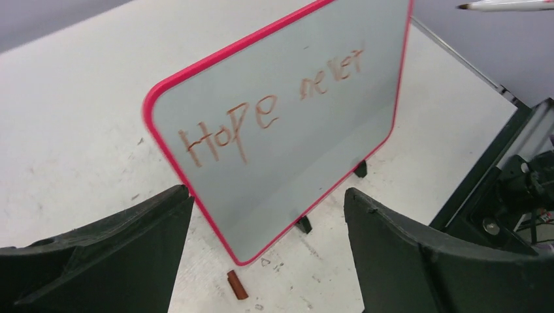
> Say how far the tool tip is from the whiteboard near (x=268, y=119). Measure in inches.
5.8 inches
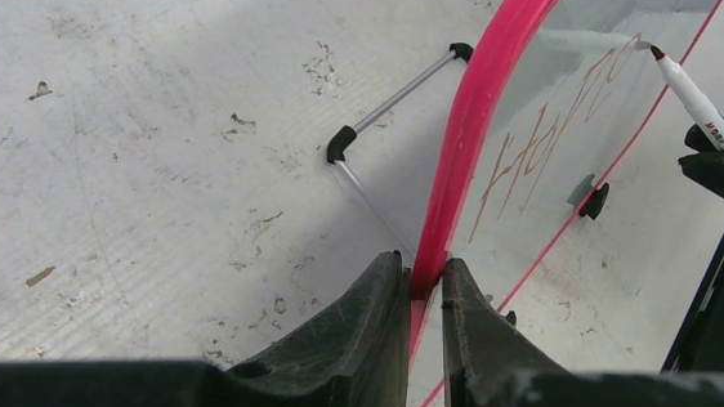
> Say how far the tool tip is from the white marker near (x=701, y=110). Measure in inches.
6.4 inches
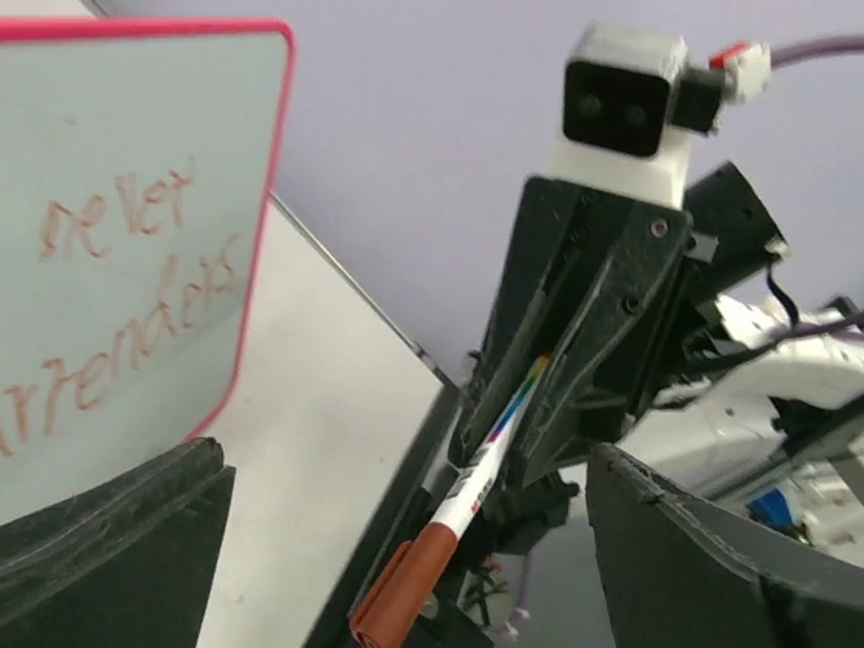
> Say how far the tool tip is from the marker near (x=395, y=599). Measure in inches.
1.8 inches
